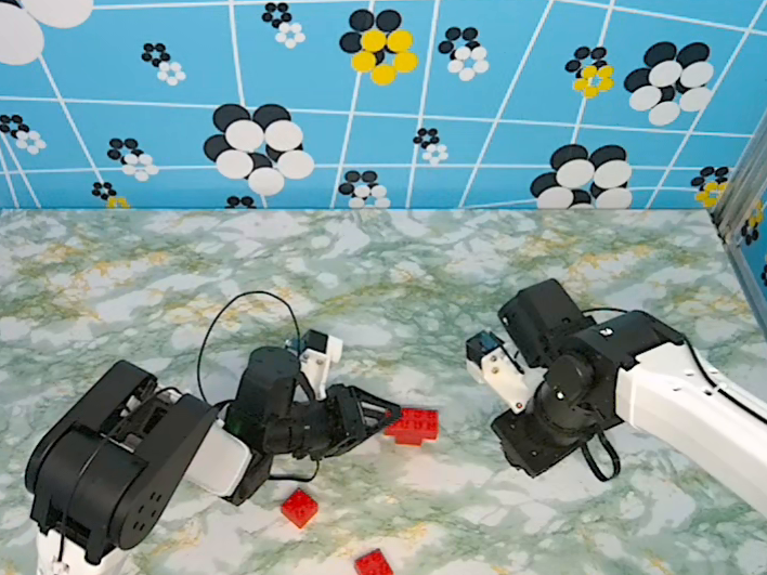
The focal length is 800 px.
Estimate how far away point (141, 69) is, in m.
1.08
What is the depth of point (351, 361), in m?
1.06
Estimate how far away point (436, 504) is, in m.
0.94
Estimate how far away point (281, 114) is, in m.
1.14
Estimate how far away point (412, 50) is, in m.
1.06
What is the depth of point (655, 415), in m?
0.58
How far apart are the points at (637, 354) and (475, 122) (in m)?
0.60
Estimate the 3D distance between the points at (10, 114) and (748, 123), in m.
1.05
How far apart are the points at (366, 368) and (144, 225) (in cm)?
41.7
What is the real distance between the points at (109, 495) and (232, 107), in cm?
68.4
